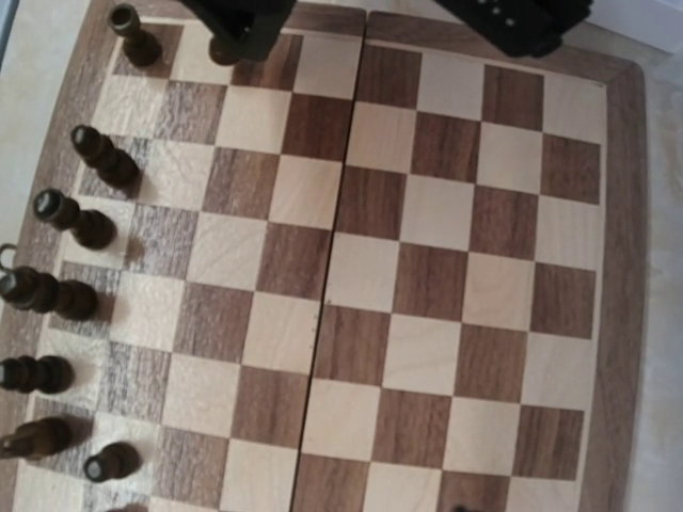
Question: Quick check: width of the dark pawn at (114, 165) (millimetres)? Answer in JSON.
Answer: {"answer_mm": 13}

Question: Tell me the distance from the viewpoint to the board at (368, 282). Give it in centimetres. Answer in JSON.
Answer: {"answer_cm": 22.6}

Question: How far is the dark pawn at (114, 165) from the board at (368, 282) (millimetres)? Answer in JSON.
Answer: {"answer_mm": 118}

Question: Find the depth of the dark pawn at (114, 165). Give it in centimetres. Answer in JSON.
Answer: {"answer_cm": 22.0}

